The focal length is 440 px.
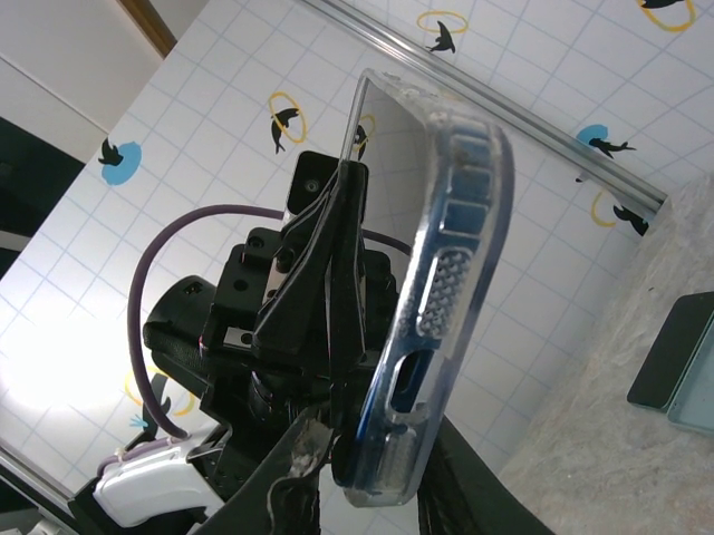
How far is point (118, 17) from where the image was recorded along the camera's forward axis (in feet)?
6.118

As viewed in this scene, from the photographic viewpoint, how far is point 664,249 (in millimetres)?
648

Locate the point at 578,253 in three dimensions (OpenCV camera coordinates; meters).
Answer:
(0.403, -0.027, 0.806)

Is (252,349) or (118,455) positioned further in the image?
(118,455)

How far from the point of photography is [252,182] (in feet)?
2.731

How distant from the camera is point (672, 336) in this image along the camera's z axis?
491mm

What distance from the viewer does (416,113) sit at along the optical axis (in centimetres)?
7.3

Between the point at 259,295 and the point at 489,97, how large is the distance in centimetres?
75.1

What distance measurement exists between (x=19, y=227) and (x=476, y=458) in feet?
8.609

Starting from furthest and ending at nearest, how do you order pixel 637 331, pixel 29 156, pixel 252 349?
1. pixel 29 156
2. pixel 637 331
3. pixel 252 349

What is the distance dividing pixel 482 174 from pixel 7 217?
8.767ft

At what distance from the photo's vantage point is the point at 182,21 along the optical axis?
208.2 centimetres

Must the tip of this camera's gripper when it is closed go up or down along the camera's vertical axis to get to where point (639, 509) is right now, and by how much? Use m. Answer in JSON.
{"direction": "down", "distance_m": 0.190}

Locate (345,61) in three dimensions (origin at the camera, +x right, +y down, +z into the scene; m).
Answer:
(-0.031, -0.406, 0.856)

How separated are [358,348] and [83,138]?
2353 mm

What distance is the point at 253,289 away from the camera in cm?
20.9

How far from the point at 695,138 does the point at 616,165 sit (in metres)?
0.158

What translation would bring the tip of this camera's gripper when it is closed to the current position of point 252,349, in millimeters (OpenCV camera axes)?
(-50, 1, 97)

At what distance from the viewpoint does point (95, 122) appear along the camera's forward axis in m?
2.037

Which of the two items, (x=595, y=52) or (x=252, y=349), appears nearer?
(x=252, y=349)

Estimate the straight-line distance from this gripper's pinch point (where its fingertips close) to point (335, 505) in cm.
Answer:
76.4

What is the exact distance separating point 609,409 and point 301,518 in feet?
1.893

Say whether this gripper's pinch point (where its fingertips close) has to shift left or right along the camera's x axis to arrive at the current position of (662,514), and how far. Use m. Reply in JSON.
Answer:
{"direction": "right", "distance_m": 0.260}

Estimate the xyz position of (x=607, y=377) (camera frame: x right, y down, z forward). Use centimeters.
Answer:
(33.0, 14.7, 58.1)

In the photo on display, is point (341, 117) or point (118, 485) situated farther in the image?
point (341, 117)

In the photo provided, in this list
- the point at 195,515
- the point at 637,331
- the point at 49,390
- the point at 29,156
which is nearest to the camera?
the point at 195,515

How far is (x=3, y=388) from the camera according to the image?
0.795 m
